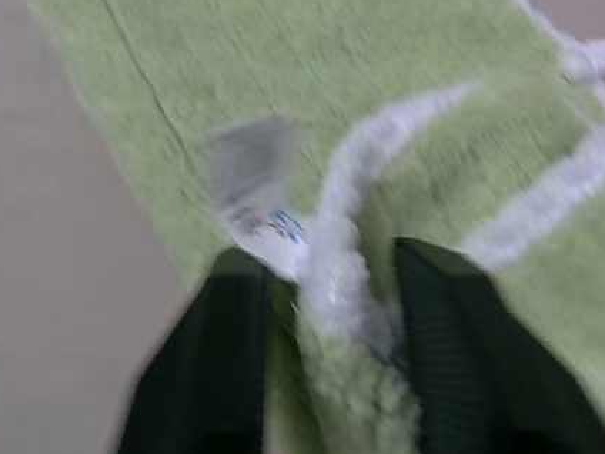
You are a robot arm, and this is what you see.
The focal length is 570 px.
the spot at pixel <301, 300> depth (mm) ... 87
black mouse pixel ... not found
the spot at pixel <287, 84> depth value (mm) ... 124
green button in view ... no
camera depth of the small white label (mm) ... 108
